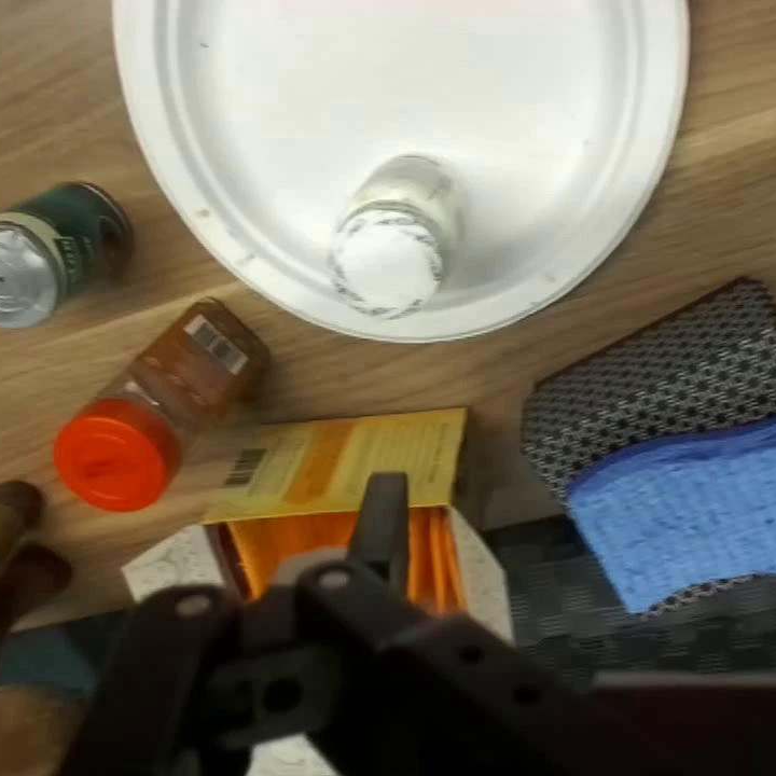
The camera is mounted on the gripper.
To grasp the red-capped jar at (144, 415), what opening width is needed (mm)?

38

How far from the camera would you say the plate at (193, 129) is (mm)?

324

